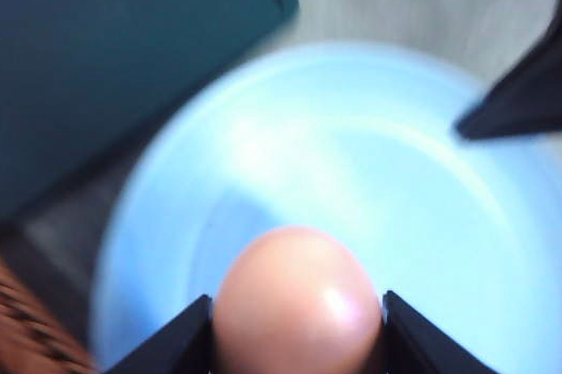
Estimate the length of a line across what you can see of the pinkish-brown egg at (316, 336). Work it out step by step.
Real span ≈ 3.7 cm
Endpoints: (214, 336), (381, 336)
Span in pixels = 381 − 214 = 167 px
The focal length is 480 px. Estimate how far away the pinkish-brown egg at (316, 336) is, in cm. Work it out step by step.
Distance = focal length × real span ÷ span in pixels = 480 × 3.7 ÷ 167 = 10.6 cm
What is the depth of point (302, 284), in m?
0.103
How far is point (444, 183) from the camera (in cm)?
26.1
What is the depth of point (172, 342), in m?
0.097
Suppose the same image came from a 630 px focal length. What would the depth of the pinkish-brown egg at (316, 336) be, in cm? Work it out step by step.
Distance = focal length × real span ÷ span in pixels = 630 × 3.7 ÷ 167 = 14.0 cm
